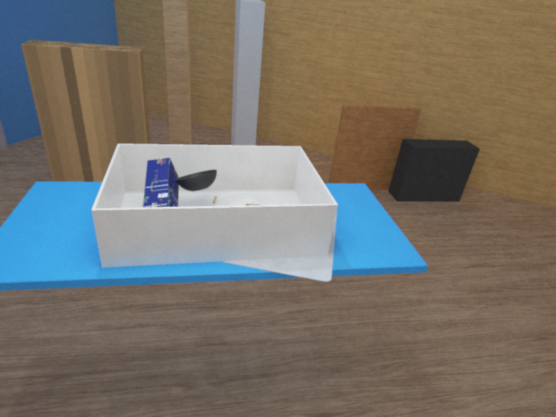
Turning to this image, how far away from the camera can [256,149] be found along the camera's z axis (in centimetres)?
130.7

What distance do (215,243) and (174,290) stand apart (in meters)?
1.24

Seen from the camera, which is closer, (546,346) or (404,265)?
(404,265)

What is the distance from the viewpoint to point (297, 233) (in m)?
1.03

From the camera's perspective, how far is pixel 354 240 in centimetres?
118.1

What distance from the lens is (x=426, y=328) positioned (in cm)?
205.1

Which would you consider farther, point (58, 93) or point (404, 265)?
point (58, 93)

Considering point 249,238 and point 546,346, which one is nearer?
point 249,238

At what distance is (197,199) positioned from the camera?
1292 millimetres

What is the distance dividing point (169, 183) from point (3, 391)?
123.3cm

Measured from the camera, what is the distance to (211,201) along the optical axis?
1289 millimetres

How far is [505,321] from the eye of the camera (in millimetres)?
2153

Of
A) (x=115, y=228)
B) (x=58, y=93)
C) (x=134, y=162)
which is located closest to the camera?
(x=115, y=228)

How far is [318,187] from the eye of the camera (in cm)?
113.9

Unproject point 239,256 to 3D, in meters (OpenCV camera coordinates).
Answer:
(-0.104, 0.128, 1.032)

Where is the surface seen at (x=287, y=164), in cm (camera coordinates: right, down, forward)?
(3.3, -15.7, 136.0)

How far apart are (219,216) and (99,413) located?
1108 millimetres

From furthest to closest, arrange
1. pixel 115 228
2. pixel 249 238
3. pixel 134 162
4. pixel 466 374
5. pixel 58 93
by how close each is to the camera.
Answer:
pixel 58 93 → pixel 466 374 → pixel 134 162 → pixel 249 238 → pixel 115 228

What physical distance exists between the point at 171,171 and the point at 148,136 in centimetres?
128.4

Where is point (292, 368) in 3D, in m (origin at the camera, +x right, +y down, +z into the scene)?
(0.066, 0.735, 1.762)

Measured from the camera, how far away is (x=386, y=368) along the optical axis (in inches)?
71.18

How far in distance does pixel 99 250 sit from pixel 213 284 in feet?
4.23

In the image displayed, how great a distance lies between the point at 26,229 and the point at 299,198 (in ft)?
2.73
